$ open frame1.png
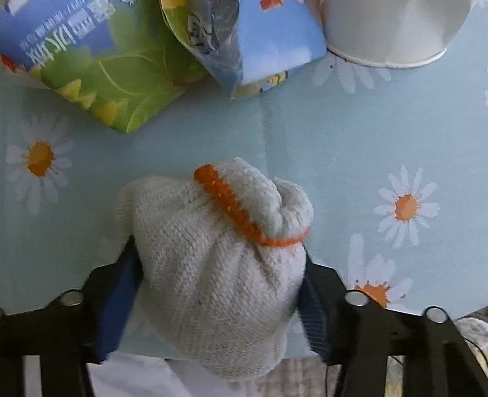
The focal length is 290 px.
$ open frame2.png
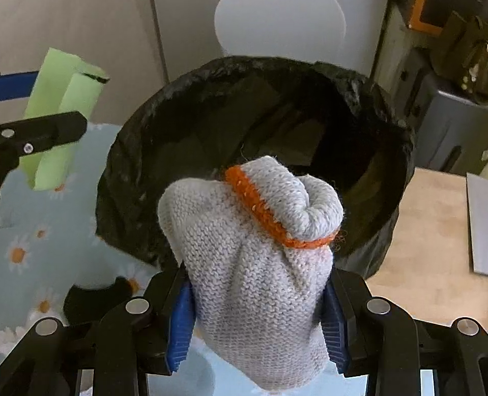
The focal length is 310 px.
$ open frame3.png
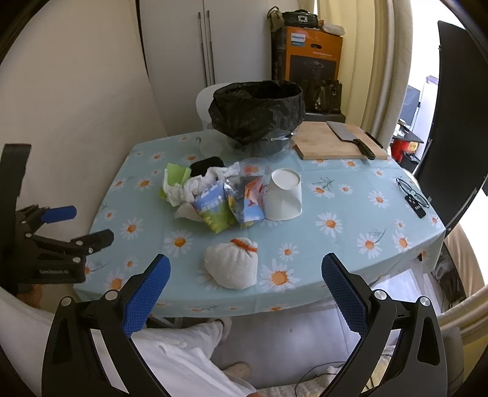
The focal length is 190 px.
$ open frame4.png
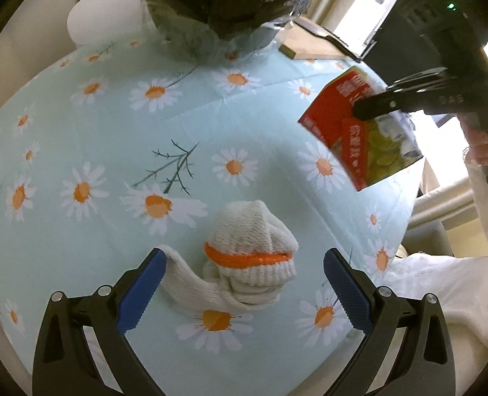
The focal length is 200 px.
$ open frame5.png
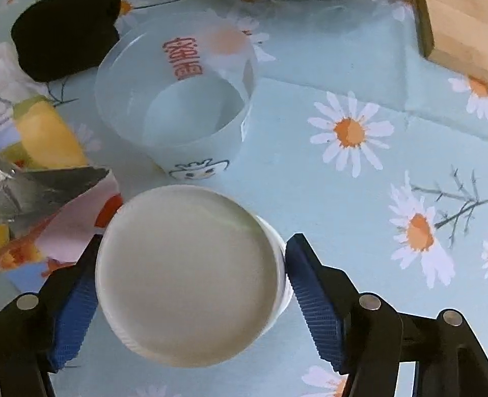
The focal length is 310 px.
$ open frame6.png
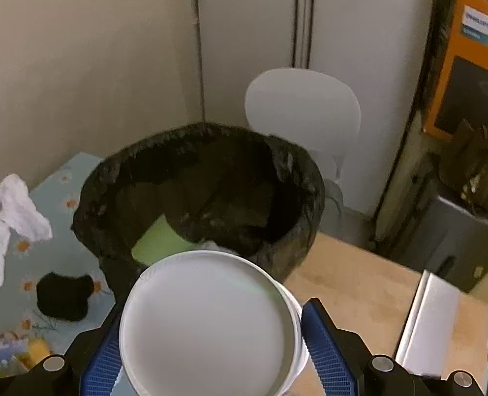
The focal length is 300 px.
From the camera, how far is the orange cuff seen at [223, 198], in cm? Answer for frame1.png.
10.0
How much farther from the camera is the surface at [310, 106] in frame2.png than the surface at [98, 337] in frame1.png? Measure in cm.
26.8
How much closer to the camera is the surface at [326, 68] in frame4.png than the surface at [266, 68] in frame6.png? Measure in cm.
98.3
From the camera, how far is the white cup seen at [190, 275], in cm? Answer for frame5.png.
8.5
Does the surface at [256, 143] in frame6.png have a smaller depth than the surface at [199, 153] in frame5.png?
no
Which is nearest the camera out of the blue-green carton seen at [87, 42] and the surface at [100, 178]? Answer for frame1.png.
blue-green carton seen at [87, 42]
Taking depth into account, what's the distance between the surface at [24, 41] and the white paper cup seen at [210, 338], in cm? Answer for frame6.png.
73.3
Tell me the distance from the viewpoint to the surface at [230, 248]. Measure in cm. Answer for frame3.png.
28.4
